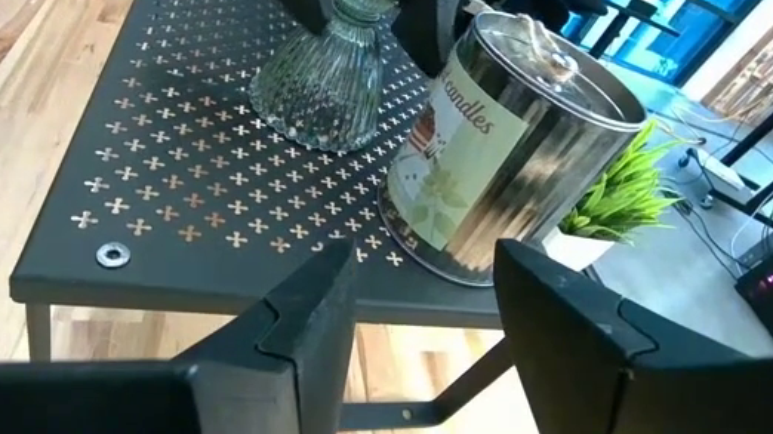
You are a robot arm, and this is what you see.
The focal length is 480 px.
tool tip to the scented-candle tin seen at (x=498, y=159): 2.8 inches
